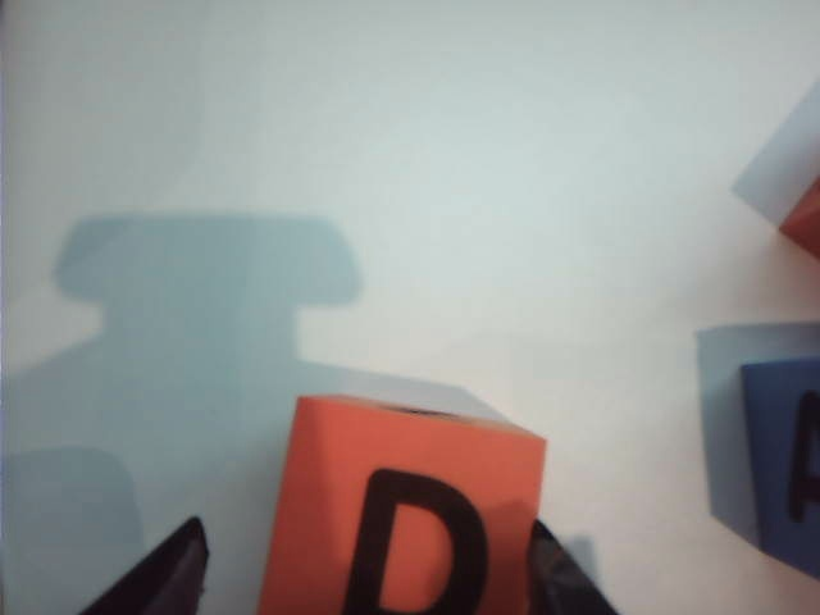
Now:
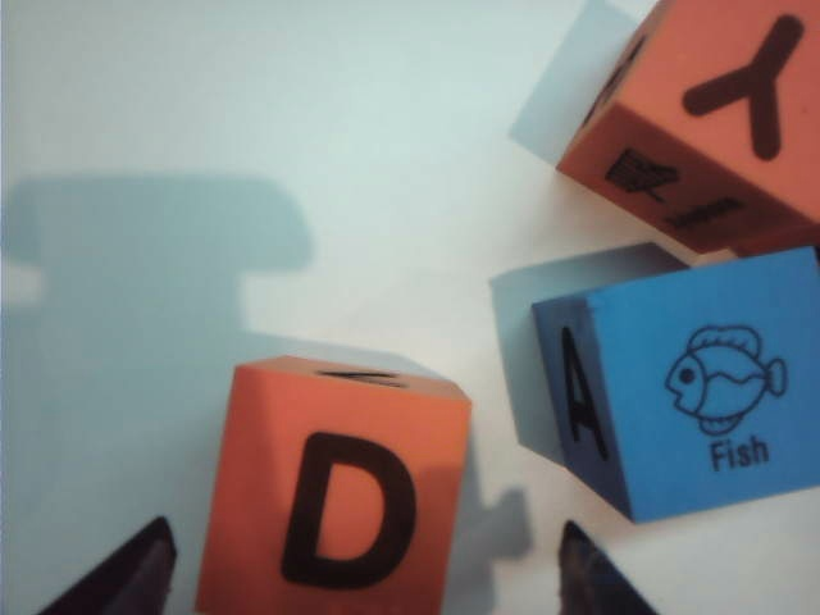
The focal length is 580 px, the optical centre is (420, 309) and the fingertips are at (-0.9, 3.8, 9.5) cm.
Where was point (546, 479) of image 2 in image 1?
[733, 558]
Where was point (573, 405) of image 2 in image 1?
[802, 478]
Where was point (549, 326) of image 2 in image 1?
[770, 389]
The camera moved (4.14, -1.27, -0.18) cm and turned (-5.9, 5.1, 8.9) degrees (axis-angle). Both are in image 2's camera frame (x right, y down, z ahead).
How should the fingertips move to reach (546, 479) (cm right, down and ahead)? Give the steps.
Match in image 1: (733, 558)
Lens distortion: small
With the camera's turn undone = (733, 558) rotated by (5.9, -5.1, -8.9) degrees = (688, 438)
Parallax in x = 688 - 546 = 142 px
Pixels from centre = 688 - 420 = 268 px
Depth = (focal length * move right - pixels from centre * move ahead) / parallax = (580 * 4.14 - 268 * (-0.18)) / 142 = (2401.2 - (-48.24)) / 142 = 2449.44 / 142 = 17.2 cm
Right of the camera = (x - centre x) * depth / focal length = (546 - 420) * 17.2 / 580 = 3.7 cm
Down from the camera = (y - centre y) * depth / focal length = (479 - 309) * 17.2 / 580 = 5.0 cm
Offset = (right, down, depth) - fingertips = (3.7, 5.0, 17.2) - (-0.9, 3.8, 9.5) = (4.6, 1.2, 7.7) cm
Between the fingers? no
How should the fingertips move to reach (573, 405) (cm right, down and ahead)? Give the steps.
Match in image 1: (802, 478)
Lens distortion: small
With the camera's turn undone = (802, 478) rotated by (5.9, -5.1, -8.9) degrees = (741, 356)
Parallax in x = 741 - 573 = 168 px
Pixels from centre = 741 - 420 = 321 px
Depth = (focal length * move right - pixels from centre * move ahead) / parallax = (580 * 4.14 - 321 * (-0.18)) / 168 = (2401.2 - (-57.78)) / 168 = 2458.98 / 168 = 14.6 cm
Right of the camera = (x - centre x) * depth / focal length = (573 - 420) * 14.6 / 580 = 3.9 cm
Down from the camera = (y - centre y) * depth / focal length = (405 - 309) * 14.6 / 580 = 2.4 cm
Offset = (right, down, depth) - fingertips = (3.9, 2.4, 14.6) - (-0.9, 3.8, 9.5) = (4.8, -1.4, 5.1) cm
Between the fingers? no
